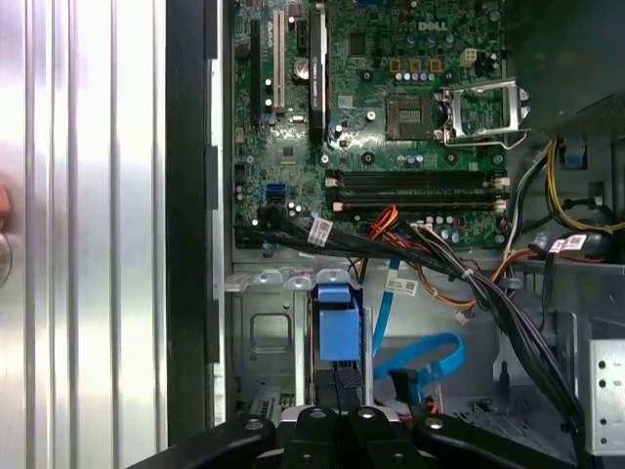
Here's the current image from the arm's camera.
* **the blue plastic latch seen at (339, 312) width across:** 2.1 cm
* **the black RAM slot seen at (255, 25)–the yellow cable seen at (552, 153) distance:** 28.4 cm
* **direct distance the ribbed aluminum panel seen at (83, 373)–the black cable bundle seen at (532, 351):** 37.5 cm
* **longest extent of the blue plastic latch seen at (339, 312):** 4.0 cm
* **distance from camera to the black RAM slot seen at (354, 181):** 33.7 cm
